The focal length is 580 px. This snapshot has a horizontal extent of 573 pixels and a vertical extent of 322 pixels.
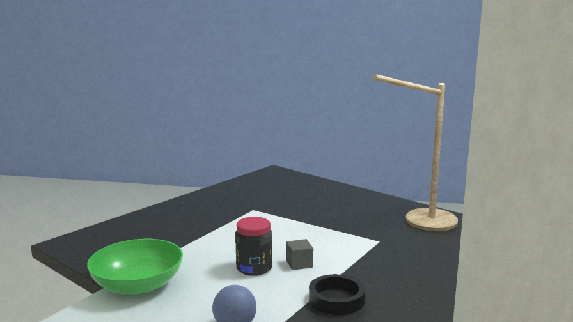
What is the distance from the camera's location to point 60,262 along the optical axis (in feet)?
3.757

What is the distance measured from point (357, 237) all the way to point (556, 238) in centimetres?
56.4

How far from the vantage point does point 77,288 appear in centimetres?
258.5

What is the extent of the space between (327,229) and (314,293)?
0.328 m

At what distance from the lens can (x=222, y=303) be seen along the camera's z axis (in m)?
0.888

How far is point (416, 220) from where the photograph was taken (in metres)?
1.308

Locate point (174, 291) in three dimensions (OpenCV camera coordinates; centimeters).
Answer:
(-20.1, 23.3, 103.5)

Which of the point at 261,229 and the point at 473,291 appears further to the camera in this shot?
the point at 261,229

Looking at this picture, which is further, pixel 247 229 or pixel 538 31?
pixel 247 229

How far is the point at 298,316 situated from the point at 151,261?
1.075 feet

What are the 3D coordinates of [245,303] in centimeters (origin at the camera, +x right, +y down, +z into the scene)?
(-6.3, 22.0, 88.9)

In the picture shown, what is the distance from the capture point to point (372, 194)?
1.514 m

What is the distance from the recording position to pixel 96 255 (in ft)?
3.492

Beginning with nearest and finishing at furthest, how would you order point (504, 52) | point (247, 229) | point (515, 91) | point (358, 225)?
point (504, 52)
point (515, 91)
point (247, 229)
point (358, 225)

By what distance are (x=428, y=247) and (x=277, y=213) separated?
1.217 ft

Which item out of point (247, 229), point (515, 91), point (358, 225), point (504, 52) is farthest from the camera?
point (358, 225)

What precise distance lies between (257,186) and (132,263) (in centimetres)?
52.8

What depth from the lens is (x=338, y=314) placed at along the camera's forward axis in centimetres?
95.7

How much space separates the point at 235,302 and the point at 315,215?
0.519 meters

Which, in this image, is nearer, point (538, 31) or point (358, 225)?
point (538, 31)

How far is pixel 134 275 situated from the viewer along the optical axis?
1082 mm

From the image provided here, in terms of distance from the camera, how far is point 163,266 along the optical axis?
3.605 ft

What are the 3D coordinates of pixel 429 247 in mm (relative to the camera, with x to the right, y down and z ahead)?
(298, 181, 1205)
